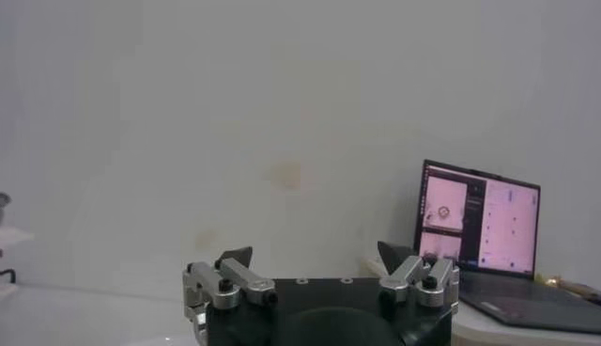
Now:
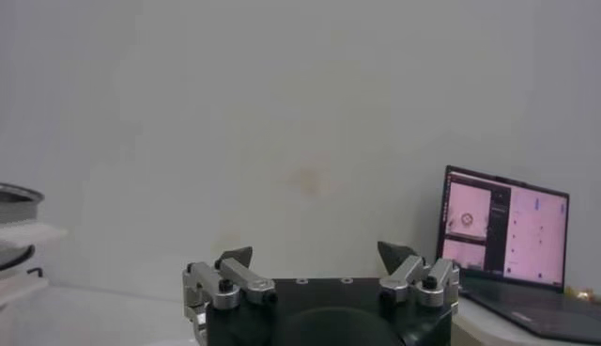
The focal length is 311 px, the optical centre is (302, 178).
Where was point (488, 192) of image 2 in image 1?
[464, 185]
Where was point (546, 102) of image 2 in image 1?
[520, 96]
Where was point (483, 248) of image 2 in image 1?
[459, 240]
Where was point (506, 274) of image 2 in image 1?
[480, 264]
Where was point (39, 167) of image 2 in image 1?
[8, 165]
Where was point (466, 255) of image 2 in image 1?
[443, 247]
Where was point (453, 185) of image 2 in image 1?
[430, 179]
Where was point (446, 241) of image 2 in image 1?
[424, 233]
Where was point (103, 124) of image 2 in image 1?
[76, 120]
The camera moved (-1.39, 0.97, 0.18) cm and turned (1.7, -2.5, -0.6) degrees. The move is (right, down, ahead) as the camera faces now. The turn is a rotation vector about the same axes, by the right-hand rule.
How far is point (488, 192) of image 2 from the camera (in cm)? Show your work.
Match in image 1: (464, 185)
Lens distortion: small
Corrected for the turn = (464, 185) rotated by (-1.7, 2.5, 0.6) degrees = (482, 196)
Shift in x = 482 − 488 = -6 px, too small to triangulate
Estimated depth ≈ 71.8 cm
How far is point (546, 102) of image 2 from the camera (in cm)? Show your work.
Match in image 1: (520, 96)
Lens distortion: small
Corrected for the turn = (520, 96) rotated by (-1.7, 2.5, 0.6) degrees = (540, 106)
Shift in x = 540 − 546 = -6 px, too small to triangulate
Estimated depth ≈ 84.2 cm
